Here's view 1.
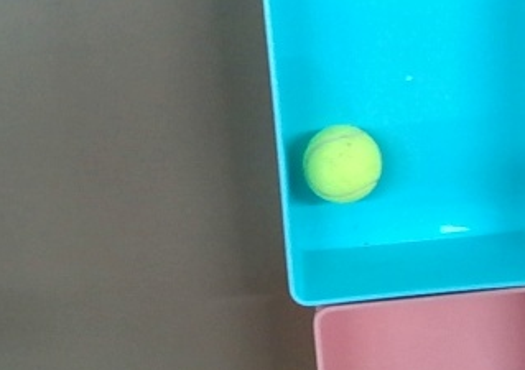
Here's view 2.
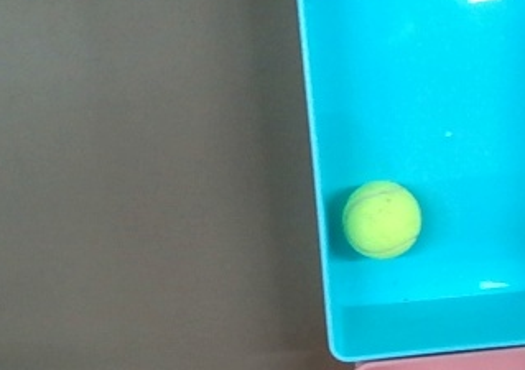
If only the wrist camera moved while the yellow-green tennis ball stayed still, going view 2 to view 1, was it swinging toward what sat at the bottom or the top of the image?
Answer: the bottom
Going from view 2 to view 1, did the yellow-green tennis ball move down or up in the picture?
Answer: up
